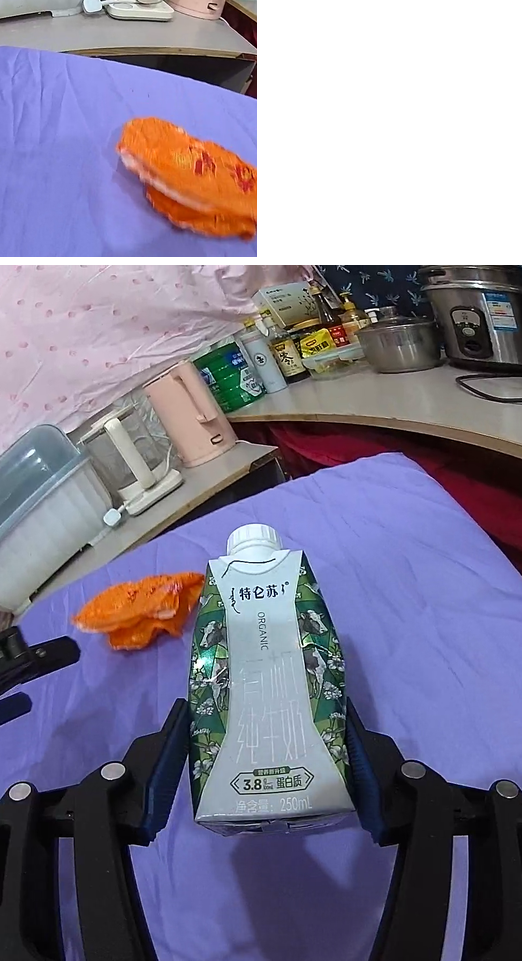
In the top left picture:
**How far are the crumpled orange wrapper at (198, 178) and the surface at (54, 48) from each other (centimeters)? Format: JSON**
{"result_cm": 32.5}

**How far are the surface at (59, 92) and the surface at (33, 52) from each other (centimeters)? Format: JSON**
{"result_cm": 9.5}

**How far are the surface at (162, 169) and the surface at (70, 32) from each other (centimeters)? Format: JSON**
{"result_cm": 36.3}

**How far are the surface at (192, 180) and the surface at (186, 217) from each other (centimeters)? Format: JSON**
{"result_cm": 2.6}

